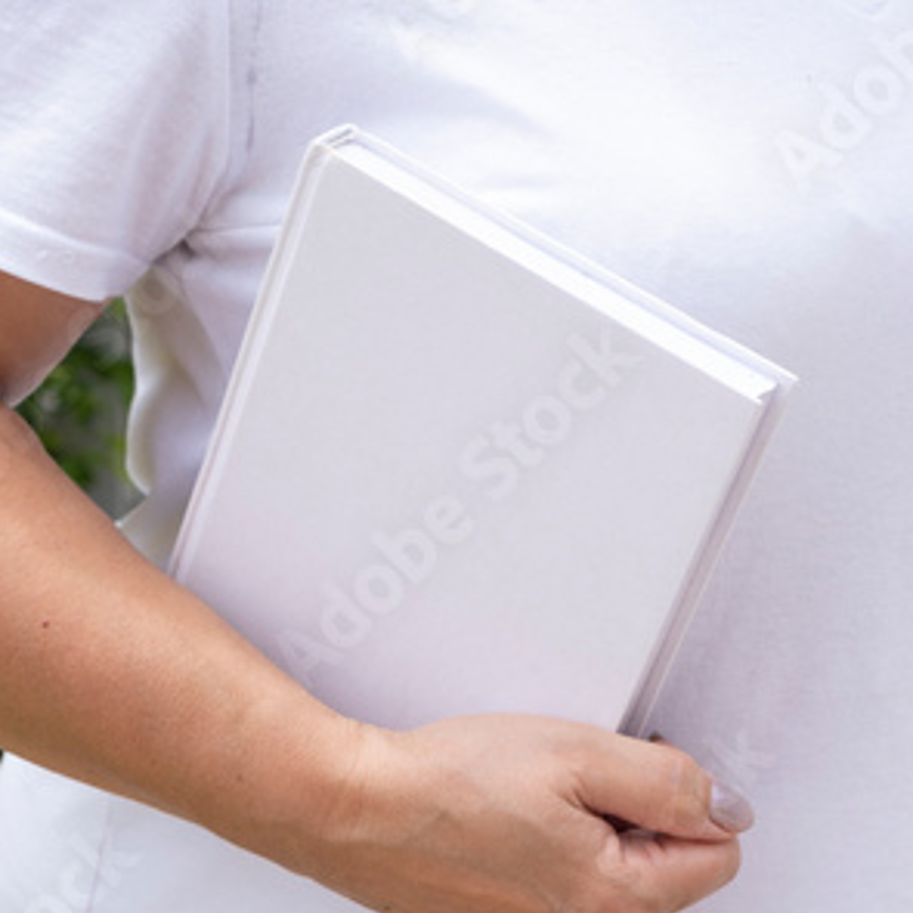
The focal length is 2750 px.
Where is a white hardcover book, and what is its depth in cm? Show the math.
Location: (462, 462)
Edges: (264, 283), (673, 648)
Apparent span = √((673 - 264)² + (648 - 283)²) = 548 px
Real span ≈ 16.0 cm
Distance = focal length × real span / apparent span = 2750 × 16.0 / 548 = 80.3 cm
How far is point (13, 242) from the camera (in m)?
0.778
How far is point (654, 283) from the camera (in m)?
0.797
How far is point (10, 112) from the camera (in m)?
0.779
